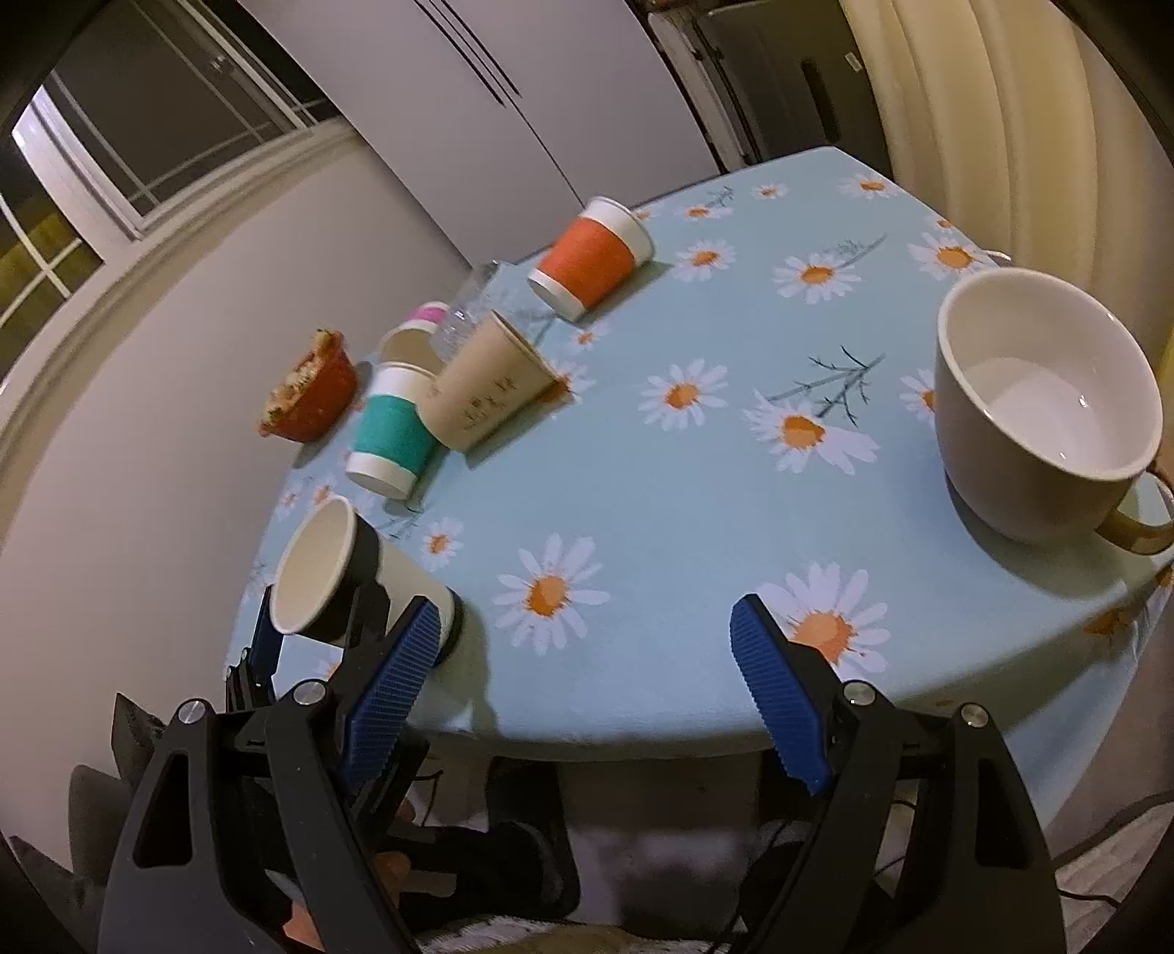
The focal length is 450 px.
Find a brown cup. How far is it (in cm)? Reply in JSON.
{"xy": [495, 376], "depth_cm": 28.1}
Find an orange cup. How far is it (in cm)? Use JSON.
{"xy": [605, 243], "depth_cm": 31.1}
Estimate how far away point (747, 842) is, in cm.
39.6
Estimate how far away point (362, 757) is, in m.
0.07
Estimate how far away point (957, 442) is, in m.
0.12
